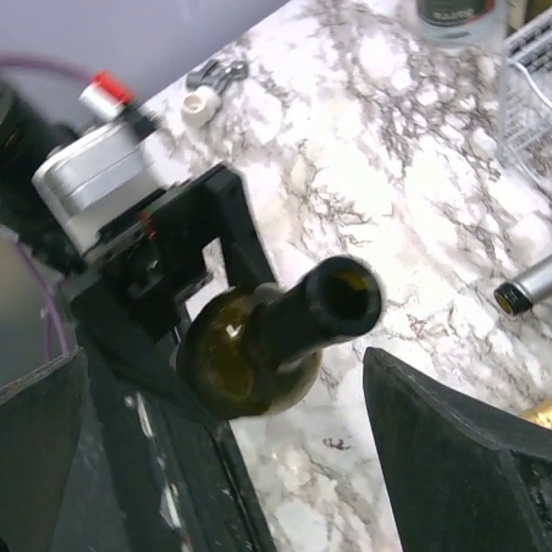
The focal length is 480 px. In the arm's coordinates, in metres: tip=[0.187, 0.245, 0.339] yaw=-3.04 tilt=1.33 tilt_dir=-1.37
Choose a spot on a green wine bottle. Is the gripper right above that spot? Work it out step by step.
Green wine bottle: at (248, 353)
Going straight down, the gripper lands at: (378, 463)
Gap right in the image ≈ -0.021 m
Gap up in the image ≈ 0.027 m
Image right, in the arm's axes = (cos(yaw), sin(yaw)) = (cos(-3.04), sin(-3.04)) = (-0.995, -0.101)
Image up, in the arm's axes = (-sin(yaw), cos(yaw)) = (0.101, -0.995)
Move = gap right · image right + gap up · image up = -0.021 · (-0.995, -0.101) + 0.027 · (0.101, -0.995) = (0.024, -0.025) m
New position = tip + move = (0.187, 0.245) + (0.024, -0.025) = (0.211, 0.220) m
Distance to move = √(0.024² + (-0.025)²) = 0.035 m
Lined up (within 0.02 m)? 0.035 ≥ 0.02, so no
